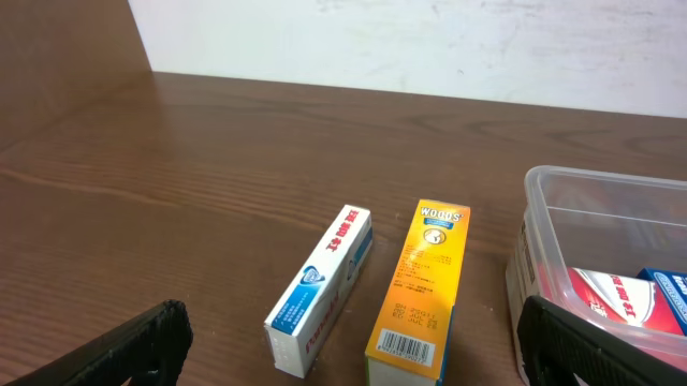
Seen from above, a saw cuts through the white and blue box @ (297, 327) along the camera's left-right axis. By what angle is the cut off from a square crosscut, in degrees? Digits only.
25
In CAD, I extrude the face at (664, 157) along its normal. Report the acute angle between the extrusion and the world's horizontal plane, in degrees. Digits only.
90
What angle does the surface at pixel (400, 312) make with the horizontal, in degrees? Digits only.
4
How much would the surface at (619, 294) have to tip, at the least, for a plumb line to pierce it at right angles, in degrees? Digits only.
36
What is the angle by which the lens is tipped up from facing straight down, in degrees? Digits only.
51
